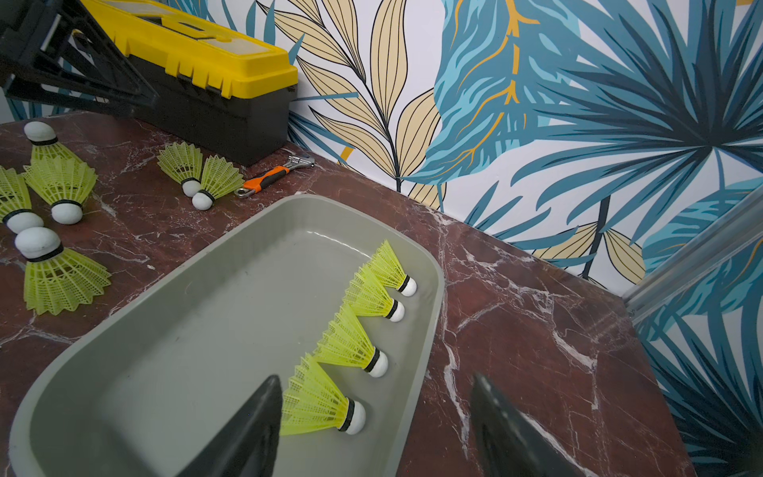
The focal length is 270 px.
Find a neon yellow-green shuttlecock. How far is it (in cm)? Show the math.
Location: (179, 158)
Edge pixels: (172, 178), (200, 151)
Size in the image = sqrt((200 - 172)^2 + (178 - 151)^2) = 39 px
True size: about 6.0 cm
Depth = focal length * true size / size in the image = 270 * 6.0 / 39 = 41.5 cm
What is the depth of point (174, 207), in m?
0.41
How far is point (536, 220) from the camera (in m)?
0.56
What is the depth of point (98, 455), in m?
0.20
